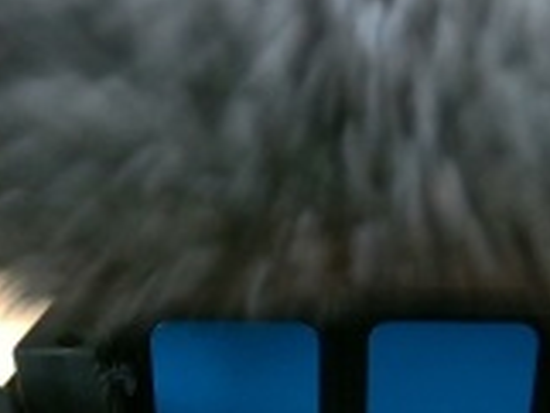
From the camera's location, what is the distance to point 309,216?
70 millimetres

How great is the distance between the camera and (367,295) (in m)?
0.07

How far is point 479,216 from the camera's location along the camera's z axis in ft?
0.21

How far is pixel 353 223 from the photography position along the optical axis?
6.9 centimetres

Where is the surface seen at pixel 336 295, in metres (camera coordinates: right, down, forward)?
(0.006, 0.009, 0.073)

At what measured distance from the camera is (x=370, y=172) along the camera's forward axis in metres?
0.07

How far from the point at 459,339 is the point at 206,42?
37mm

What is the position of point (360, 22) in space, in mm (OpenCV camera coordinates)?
(8, -16, 66)

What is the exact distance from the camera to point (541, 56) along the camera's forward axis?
6.1 centimetres

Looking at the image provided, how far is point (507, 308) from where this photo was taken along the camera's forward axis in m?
0.07

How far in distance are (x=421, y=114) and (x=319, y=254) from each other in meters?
0.02

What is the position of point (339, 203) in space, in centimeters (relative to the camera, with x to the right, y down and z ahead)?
(0.6, 0.0, 6.9)

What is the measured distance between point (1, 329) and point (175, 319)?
16.7 centimetres

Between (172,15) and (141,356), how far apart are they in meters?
0.03

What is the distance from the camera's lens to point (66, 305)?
0.260 feet

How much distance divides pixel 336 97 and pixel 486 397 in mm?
34

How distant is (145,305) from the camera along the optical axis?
0.253ft
